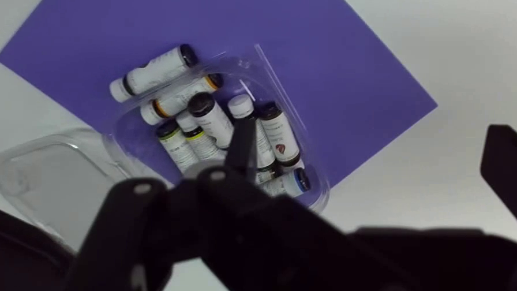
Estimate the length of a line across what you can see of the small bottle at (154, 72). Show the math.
True span: about 8.3 cm
Edges: (111, 94), (194, 53)
Span in the image = sqrt((194 - 111)^2 + (94 - 53)^2) = 93 px
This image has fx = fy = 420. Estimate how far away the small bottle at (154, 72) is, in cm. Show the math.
Depth = focal length * true span / span in the image = 420 * 8.3 / 93 = 37.5 cm
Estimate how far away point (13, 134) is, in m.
0.41
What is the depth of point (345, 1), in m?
0.37
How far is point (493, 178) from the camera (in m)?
0.15
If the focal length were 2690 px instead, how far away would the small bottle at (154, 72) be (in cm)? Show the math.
Depth = focal length * true span / span in the image = 2690 * 8.3 / 93 = 240.1 cm
